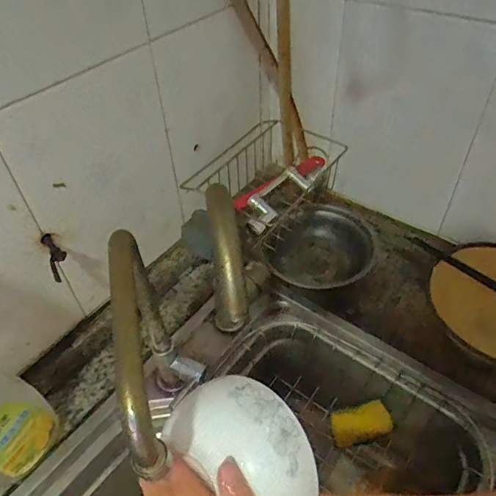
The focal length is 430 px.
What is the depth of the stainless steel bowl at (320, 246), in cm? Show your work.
Edge pixels: (264, 245), (376, 245)
Actual span: about 18.5 cm
Span in pixels = 376 - 264 = 112 px
Depth = focal length * actual span / span in pixels = 430 * 18.5 / 112 = 71.0 cm
